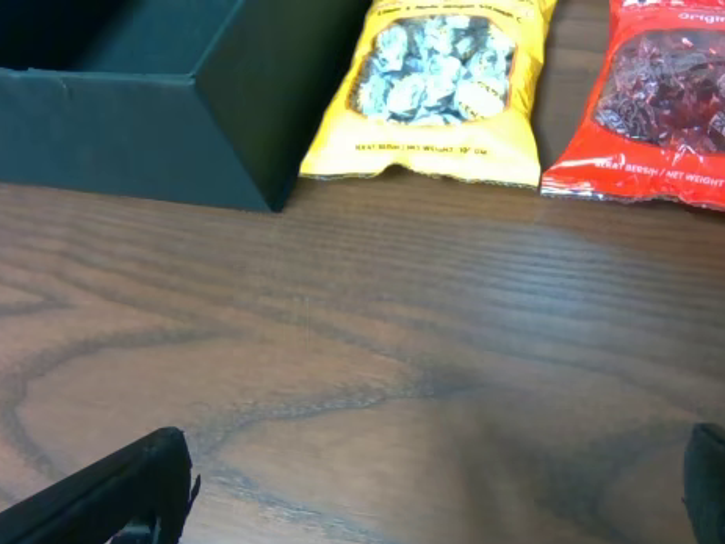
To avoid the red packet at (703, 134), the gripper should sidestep left.
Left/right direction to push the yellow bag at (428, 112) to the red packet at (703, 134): right.
